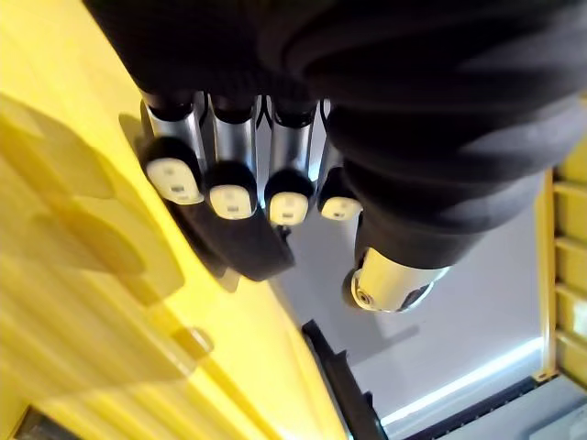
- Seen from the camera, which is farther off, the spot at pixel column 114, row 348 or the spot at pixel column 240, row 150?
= spot at pixel column 240, row 150
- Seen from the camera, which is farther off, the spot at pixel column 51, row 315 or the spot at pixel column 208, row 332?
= spot at pixel column 208, row 332
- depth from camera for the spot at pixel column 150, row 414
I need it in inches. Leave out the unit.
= 3.3
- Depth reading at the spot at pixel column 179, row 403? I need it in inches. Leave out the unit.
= 3.5
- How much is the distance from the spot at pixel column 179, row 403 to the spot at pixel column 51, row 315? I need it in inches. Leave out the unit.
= 1.8
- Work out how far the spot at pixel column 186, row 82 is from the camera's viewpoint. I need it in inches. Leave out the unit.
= 2.8
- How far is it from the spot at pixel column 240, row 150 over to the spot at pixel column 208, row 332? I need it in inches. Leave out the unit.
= 3.0
